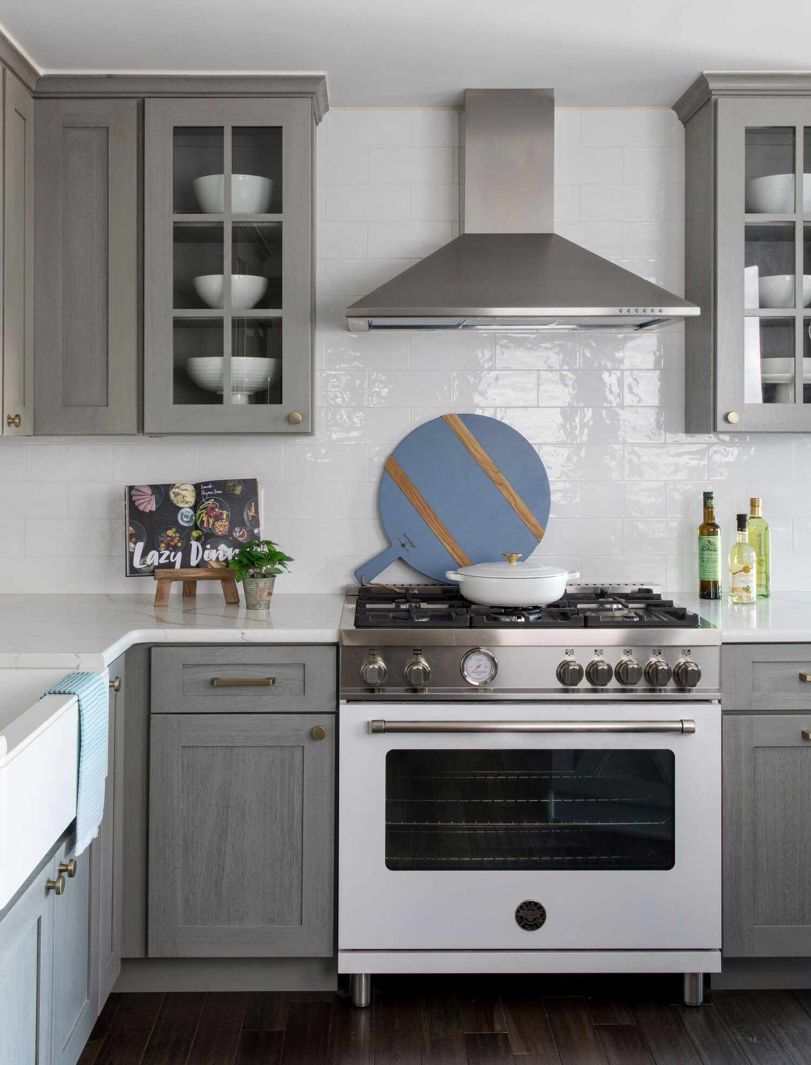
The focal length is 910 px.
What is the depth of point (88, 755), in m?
1.76
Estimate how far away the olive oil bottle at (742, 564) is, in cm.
275.6
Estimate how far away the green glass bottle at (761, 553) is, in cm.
285.2
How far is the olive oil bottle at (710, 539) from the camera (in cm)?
279.1
